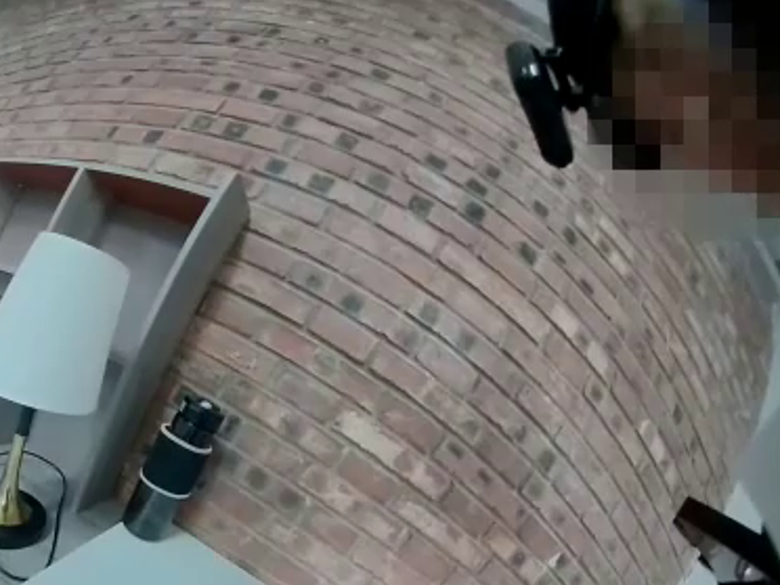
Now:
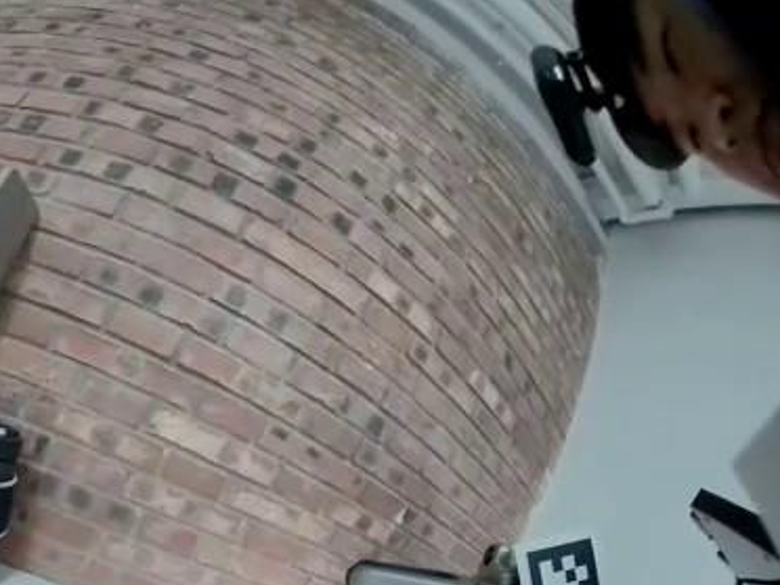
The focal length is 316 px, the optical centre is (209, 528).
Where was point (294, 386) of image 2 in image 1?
[476, 407]
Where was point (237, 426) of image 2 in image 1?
[417, 437]
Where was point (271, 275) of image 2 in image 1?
[463, 297]
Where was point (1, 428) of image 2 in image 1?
[207, 402]
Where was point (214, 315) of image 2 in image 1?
[409, 329]
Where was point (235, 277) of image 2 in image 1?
[430, 295]
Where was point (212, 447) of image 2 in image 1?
[390, 453]
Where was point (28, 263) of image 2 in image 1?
[238, 259]
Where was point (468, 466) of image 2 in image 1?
[626, 520]
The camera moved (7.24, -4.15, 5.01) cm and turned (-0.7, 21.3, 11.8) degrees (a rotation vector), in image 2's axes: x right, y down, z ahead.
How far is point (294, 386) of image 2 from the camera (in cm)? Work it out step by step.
In image 1: (476, 407)
Lens distortion: too large to triangulate
Estimated depth ~ 49.9 cm
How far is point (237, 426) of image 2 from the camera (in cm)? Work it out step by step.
In image 1: (417, 437)
Lens distortion: too large to triangulate
Estimated depth ~ 50.9 cm
